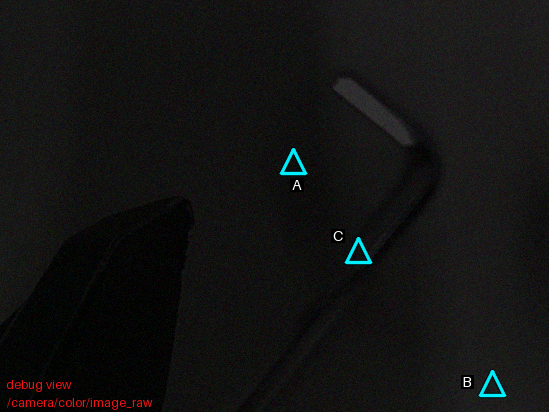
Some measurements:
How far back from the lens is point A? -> 12.0cm
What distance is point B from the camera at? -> 11.4cm
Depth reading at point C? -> 11.8cm
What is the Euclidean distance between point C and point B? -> 3.4cm
